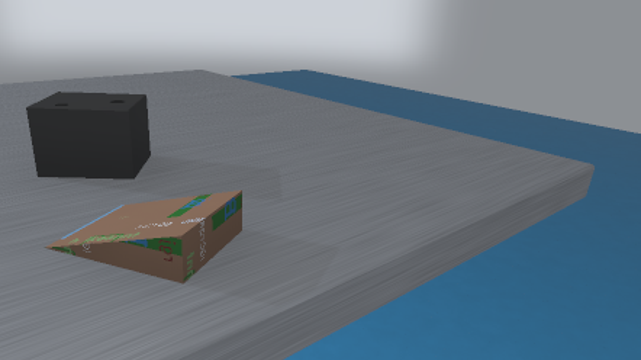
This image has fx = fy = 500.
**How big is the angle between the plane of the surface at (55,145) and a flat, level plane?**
90 degrees.

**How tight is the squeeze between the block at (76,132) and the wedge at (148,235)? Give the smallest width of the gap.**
1.8 inches.

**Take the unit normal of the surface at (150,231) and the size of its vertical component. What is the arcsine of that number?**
74 degrees.

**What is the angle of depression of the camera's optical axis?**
20 degrees.

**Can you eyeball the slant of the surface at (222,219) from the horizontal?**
90 degrees.

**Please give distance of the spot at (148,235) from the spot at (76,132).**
5.5 inches.

